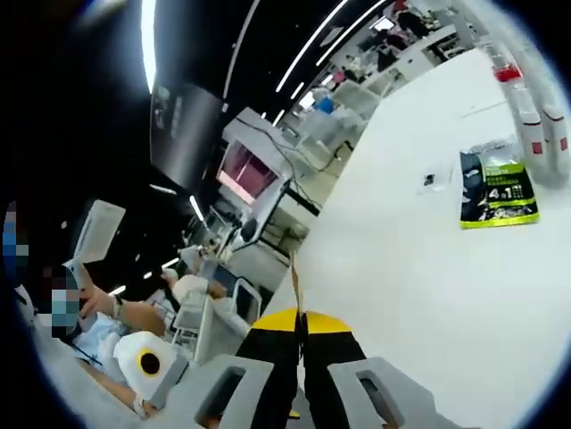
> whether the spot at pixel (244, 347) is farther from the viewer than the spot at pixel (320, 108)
no
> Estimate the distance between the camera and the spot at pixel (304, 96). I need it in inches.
The depth is 178.1 inches.
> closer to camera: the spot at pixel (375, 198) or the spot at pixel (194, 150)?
The spot at pixel (375, 198) is in front.
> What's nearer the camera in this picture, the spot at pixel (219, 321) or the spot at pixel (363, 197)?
The spot at pixel (363, 197), by the look of it.
